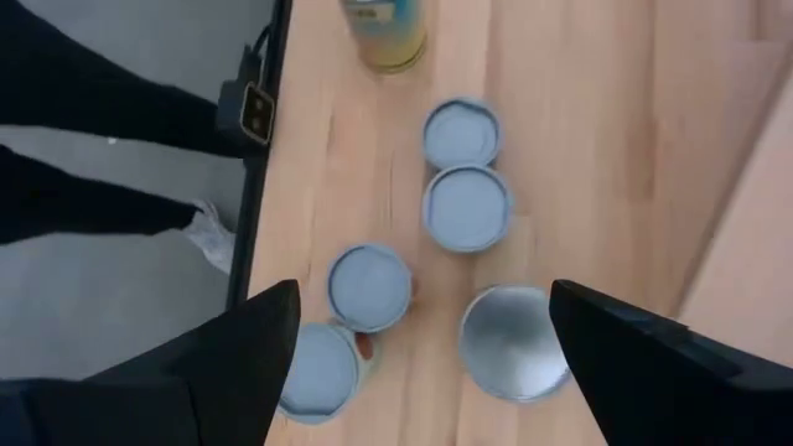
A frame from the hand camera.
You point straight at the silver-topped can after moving 5.6 cm to the right and 8.8 cm down.
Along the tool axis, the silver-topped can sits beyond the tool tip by 9.6 cm.
